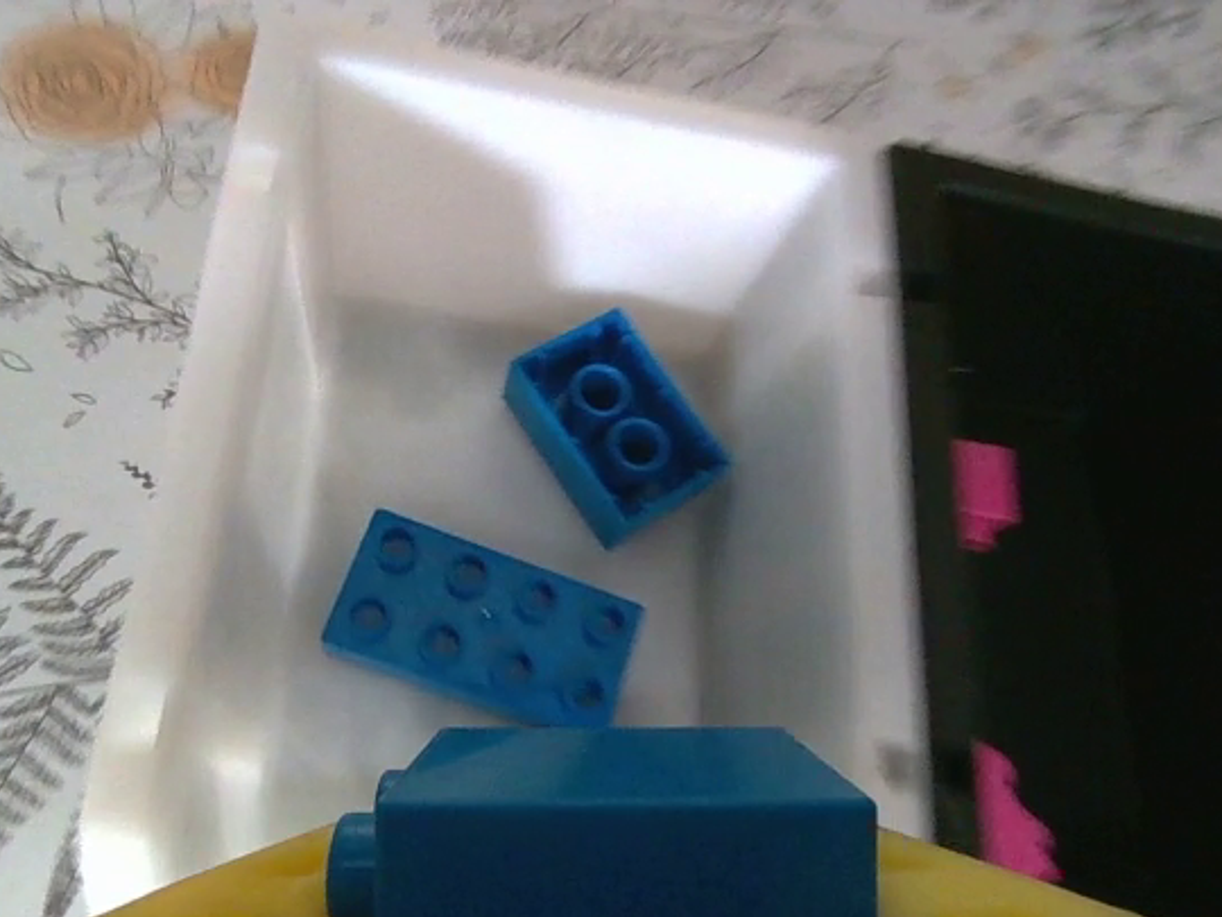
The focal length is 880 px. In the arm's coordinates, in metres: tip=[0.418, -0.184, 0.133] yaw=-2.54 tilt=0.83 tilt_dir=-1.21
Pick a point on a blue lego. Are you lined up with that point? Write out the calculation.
Blue lego: at (614, 906)
Where the gripper would land, going straight down: (601, 867)
Error right in the picture ≈ -0.007 m
Error up in the picture ≈ -0.003 m
Picture right, in the arm's axes = (cos(yaw), sin(yaw)) = (cos(-2.54), sin(-2.54)) = (-0.824, -0.566)
Picture up, in the arm's axes = (-sin(yaw), cos(yaw)) = (0.566, -0.824)
Move = error right * picture right + error up * picture up = -0.007 * (-0.824, -0.566) + (-0.003) * (0.566, -0.824) = (0.004, 0.006) m
Target = tip + move = (0.418, -0.184) + (0.004, 0.006) = (0.422, -0.178) m
Length of the move = sqrt(0.004^2 + 0.006^2) = 0.007 m
Lined up (within 0.02 m)? 0.007 < 0.02, so yes
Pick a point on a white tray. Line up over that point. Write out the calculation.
White tray: at (433, 209)
Where the gripper would land, going straight down: (601, 867)
Error right in the picture ≈ -0.019 m
Error up in the picture ≈ 0.131 m
Picture right, in the arm's axes = (cos(yaw), sin(yaw)) = (cos(-2.54), sin(-2.54)) = (-0.824, -0.566)
Picture up, in the arm's axes = (-sin(yaw), cos(yaw)) = (0.566, -0.824)
Move = error right * picture right + error up * picture up = -0.019 * (-0.824, -0.566) + 0.131 * (0.566, -0.824) = (0.090, -0.097) m
Target = tip + move = (0.418, -0.184) + (0.090, -0.097) = (0.508, -0.281) m
Length of the move = sqrt(0.090^2 + (-0.097)^2) = 0.132 m
Lined up already (within 0.02 m)? 0.132 >= 0.02, so no
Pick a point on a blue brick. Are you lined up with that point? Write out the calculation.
Blue brick: at (458, 616)
Where the gripper would land, going straight down: (601, 867)
Error right in the picture ≈ -0.008 m
Error up in the picture ≈ 0.050 m
Picture right, in the arm's axes = (cos(yaw), sin(yaw)) = (cos(-2.54), sin(-2.54)) = (-0.824, -0.566)
Picture up, in the arm's axes = (-sin(yaw), cos(yaw)) = (0.566, -0.824)
Move = error right * picture right + error up * picture up = -0.008 * (-0.824, -0.566) + 0.050 * (0.566, -0.824) = (0.035, -0.037) m
Target = tip + move = (0.418, -0.184) + (0.035, -0.037) = (0.453, -0.221) m
Length of the move = sqrt(0.035^2 + (-0.037)^2) = 0.051 m
Lined up (within 0.02 m)? 0.051 >= 0.02, so no
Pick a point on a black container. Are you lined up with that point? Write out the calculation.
Black container: at (1112, 338)
Where the gripper would land, going straight down: (601, 867)
Error right in the picture ≈ 0.154 m
Error up in the picture ≈ 0.125 m
Picture right, in the arm's axes = (cos(yaw), sin(yaw)) = (cos(-2.54), sin(-2.54)) = (-0.824, -0.566)
Picture up, in the arm's axes = (-sin(yaw), cos(yaw)) = (0.566, -0.824)
Move = error right * picture right + error up * picture up = 0.154 * (-0.824, -0.566) + 0.125 * (0.566, -0.824) = (-0.056, -0.190) m
Target = tip + move = (0.418, -0.184) + (-0.056, -0.190) = (0.362, -0.374) m
Length of the move = sqrt((-0.056)^2 + (-0.190)^2) = 0.198 m
Lined up (within 0.02 m)? 0.198 >= 0.02, so no
